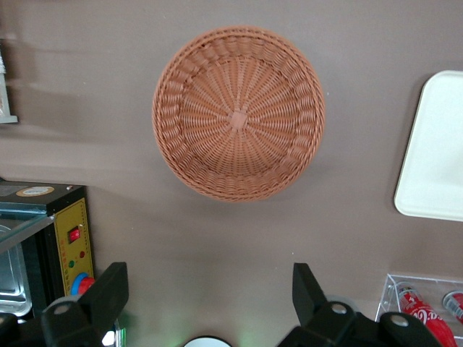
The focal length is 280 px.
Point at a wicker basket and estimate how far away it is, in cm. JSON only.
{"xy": [239, 105], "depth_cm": 51.0}
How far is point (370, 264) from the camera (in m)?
0.59
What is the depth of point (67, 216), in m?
0.52
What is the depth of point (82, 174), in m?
0.58
